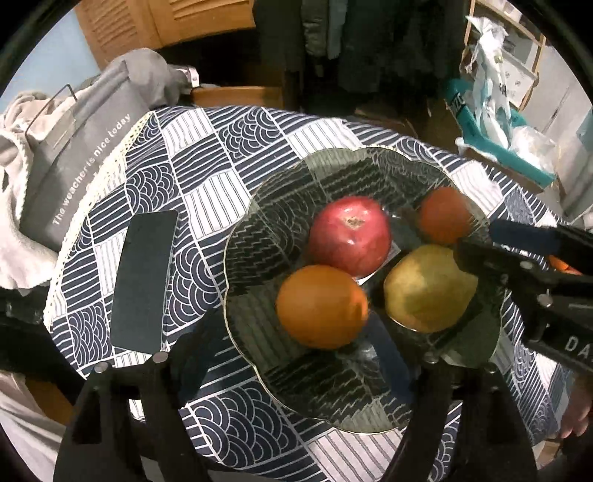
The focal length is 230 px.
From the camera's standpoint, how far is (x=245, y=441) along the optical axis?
0.14m

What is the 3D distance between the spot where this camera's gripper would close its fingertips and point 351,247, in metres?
0.06

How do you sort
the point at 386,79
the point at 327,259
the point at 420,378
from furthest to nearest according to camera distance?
1. the point at 386,79
2. the point at 327,259
3. the point at 420,378

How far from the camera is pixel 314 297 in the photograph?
0.13 m

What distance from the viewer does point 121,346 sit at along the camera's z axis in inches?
6.58

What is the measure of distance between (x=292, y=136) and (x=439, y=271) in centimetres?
21.5

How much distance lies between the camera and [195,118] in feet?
0.88

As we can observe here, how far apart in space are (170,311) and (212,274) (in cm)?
5.7

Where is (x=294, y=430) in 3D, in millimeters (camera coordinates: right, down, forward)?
(-1, 148, 143)

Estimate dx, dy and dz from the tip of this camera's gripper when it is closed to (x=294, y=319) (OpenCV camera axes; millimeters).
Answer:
(0, 7, 2)

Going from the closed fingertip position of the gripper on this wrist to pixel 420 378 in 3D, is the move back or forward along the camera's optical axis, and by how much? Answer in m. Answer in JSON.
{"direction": "back", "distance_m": 0.068}

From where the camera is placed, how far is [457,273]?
13.4cm

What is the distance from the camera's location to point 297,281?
13.9cm

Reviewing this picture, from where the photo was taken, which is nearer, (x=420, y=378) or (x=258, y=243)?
(x=420, y=378)

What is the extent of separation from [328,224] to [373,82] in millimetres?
409

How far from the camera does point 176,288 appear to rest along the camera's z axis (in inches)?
7.87

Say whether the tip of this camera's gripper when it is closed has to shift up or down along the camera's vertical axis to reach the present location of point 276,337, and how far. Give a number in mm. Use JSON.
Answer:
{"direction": "down", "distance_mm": 40}

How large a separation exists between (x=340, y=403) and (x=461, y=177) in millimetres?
282

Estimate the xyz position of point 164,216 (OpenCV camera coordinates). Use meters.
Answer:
(-0.150, -0.038, 0.228)

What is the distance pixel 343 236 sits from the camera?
0.16m

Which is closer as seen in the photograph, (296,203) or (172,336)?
(172,336)

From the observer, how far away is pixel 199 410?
0.15 metres

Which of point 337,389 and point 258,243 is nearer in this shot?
point 337,389

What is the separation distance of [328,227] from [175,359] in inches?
5.05

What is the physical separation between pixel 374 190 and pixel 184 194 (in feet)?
0.71

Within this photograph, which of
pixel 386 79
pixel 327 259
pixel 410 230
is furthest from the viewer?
pixel 386 79

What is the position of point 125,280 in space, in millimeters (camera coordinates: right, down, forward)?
(-184, 34, 196)
